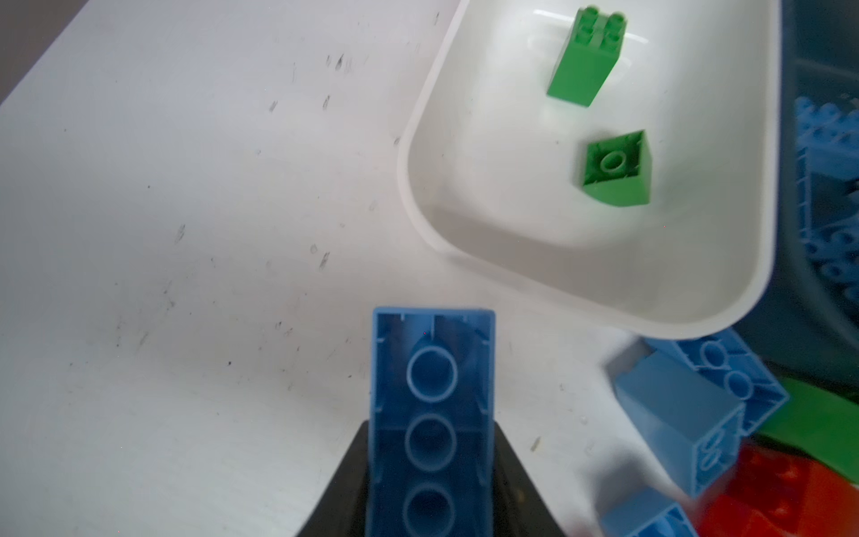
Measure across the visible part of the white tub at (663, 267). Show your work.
True size ≈ 16.8 cm
Edges: (399, 162), (776, 170)
Apparent size = √((776 − 399)² + (170 − 162)²) = 377 px
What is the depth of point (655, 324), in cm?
11.5
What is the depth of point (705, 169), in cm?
17.1
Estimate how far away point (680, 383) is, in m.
0.149
